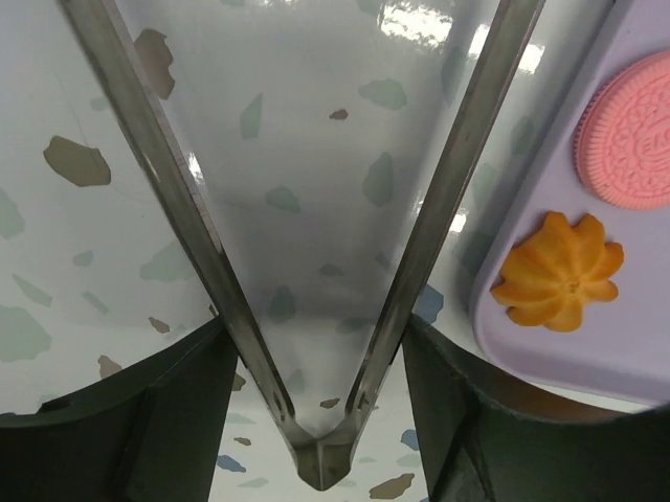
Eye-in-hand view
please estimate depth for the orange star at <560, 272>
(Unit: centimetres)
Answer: 13.1 cm.
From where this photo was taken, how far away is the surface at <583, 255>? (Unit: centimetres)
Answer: 13.0 cm.
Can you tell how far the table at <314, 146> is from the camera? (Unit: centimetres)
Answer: 12.2 cm.
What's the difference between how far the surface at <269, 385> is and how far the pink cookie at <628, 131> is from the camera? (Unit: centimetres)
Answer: 4.2 cm.
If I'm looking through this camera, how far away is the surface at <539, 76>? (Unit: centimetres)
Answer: 11.3 cm.
